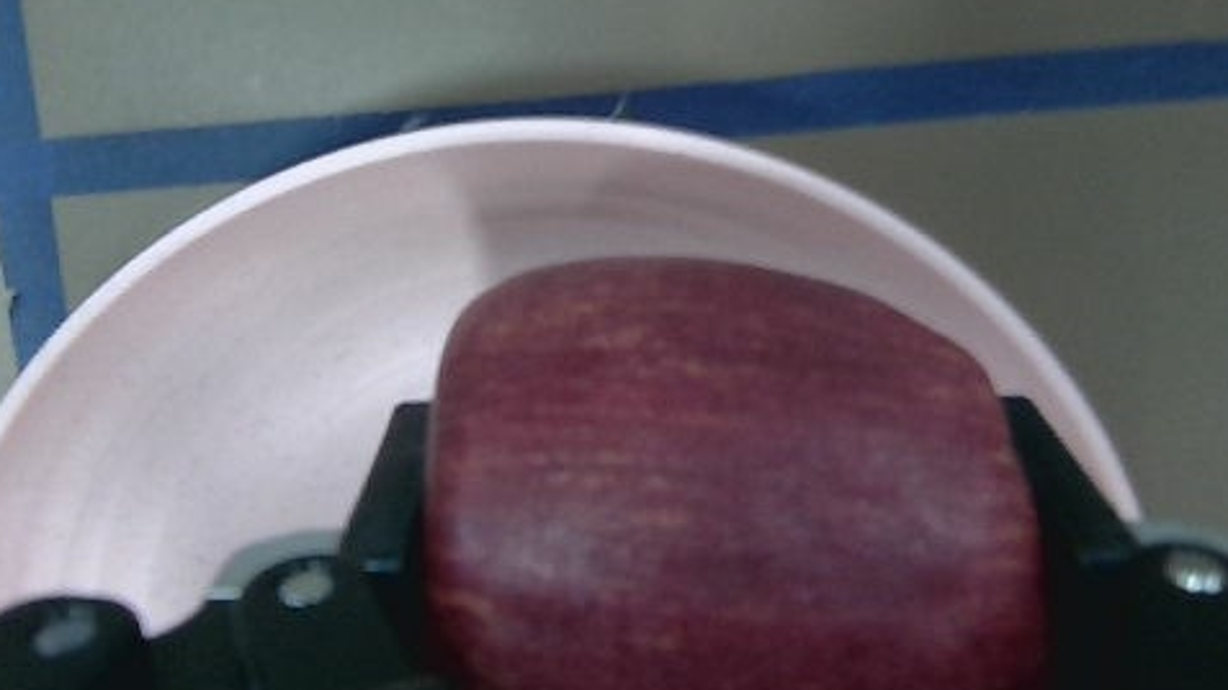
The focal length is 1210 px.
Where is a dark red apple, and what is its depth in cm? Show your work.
Location: (734, 539)
Opposite edges: (426, 523), (1033, 523)
Apparent size = 1033 − 426 = 607 px
Actual size ≈ 6.1 cm
Depth = focal length × actual size ÷ apparent size = 1210 × 6.1 ÷ 607 = 12.2 cm
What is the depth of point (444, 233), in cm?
18.8
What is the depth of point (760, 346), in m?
0.13
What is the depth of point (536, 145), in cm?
17.6
